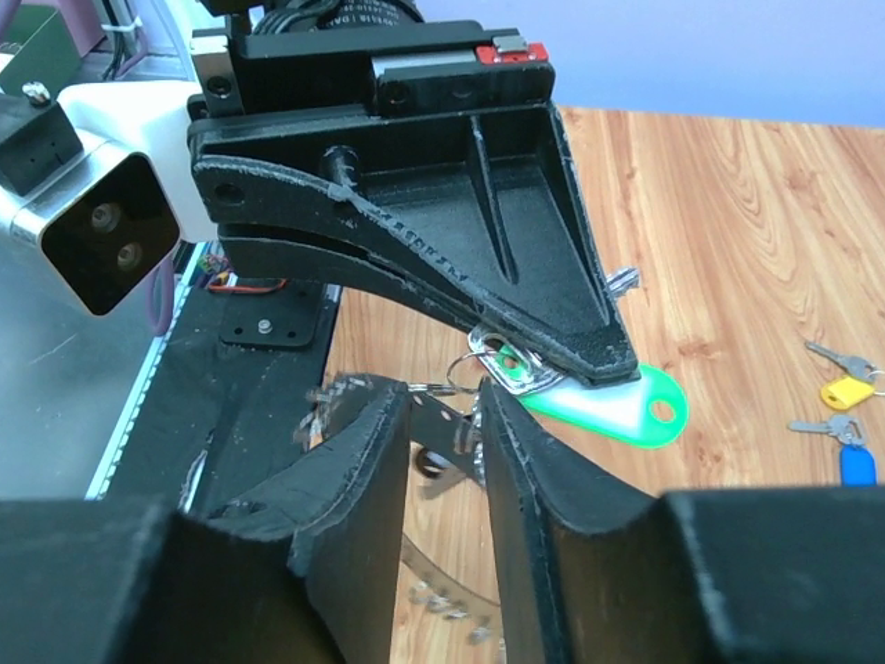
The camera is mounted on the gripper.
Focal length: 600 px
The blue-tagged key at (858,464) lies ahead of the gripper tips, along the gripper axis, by 106 mm.
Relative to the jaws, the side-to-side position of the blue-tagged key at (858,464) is 282 mm right.
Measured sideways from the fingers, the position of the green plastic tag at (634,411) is 50 mm right.
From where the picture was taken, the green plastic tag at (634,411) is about 145 mm away.
